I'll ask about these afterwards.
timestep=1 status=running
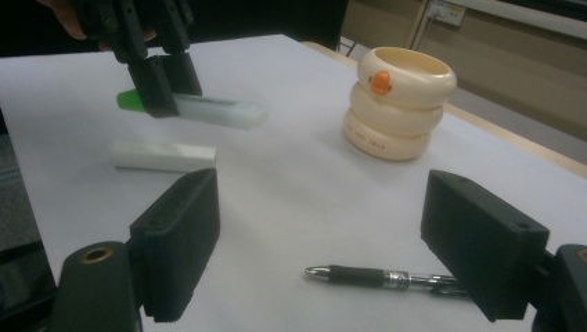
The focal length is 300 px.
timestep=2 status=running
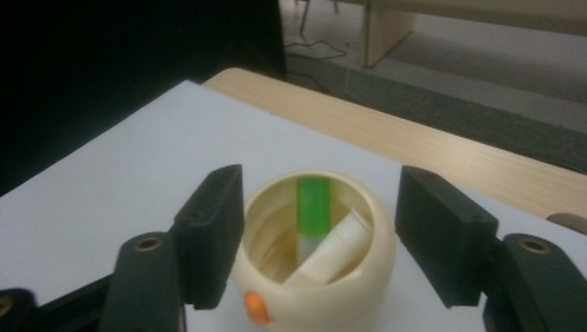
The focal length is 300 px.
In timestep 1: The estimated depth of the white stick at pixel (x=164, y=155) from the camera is 0.263 m.
